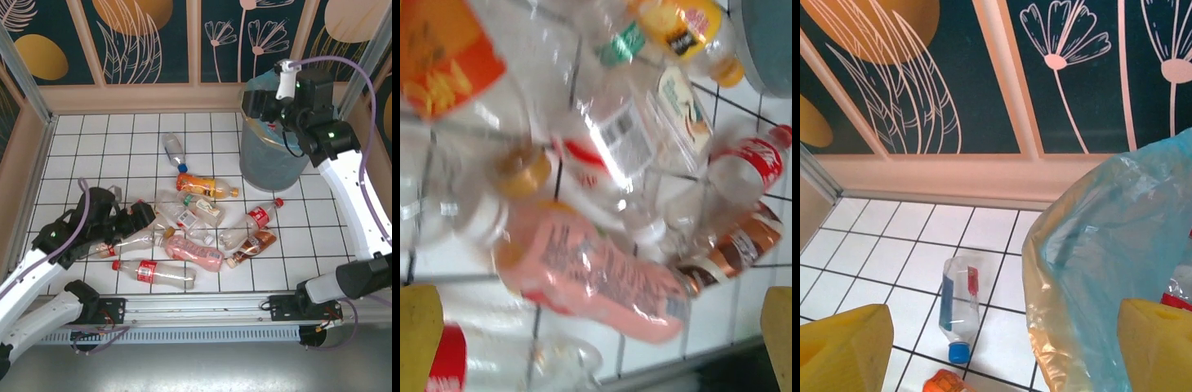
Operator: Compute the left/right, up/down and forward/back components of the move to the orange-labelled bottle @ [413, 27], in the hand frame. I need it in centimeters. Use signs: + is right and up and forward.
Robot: -8.9, +5.3, +11.8
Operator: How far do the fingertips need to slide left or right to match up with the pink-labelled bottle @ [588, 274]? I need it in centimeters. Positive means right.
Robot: -0.7
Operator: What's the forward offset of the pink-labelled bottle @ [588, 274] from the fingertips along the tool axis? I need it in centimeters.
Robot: 11.7
